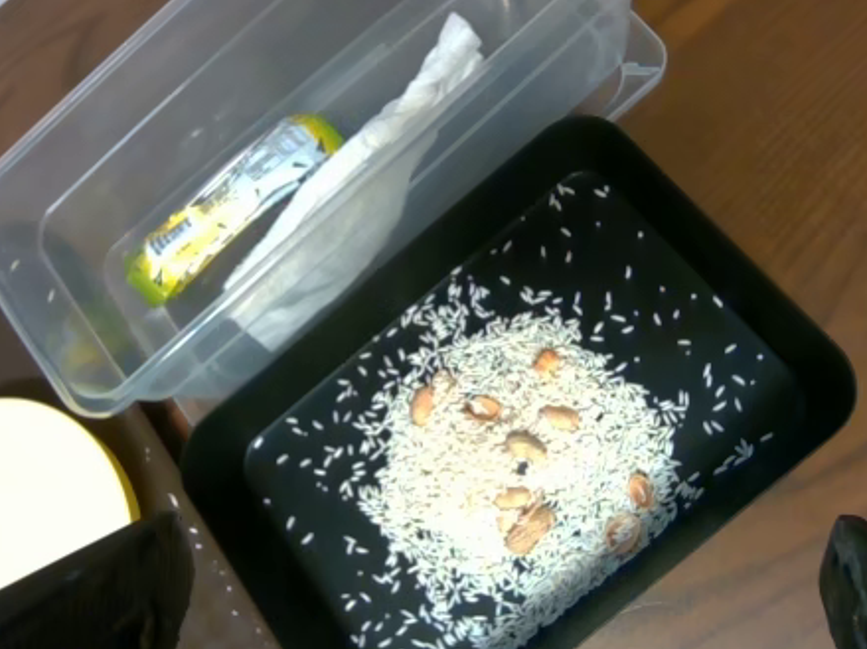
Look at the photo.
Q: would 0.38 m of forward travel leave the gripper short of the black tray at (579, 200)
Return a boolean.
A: False
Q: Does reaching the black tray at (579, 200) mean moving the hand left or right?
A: I'd say right.
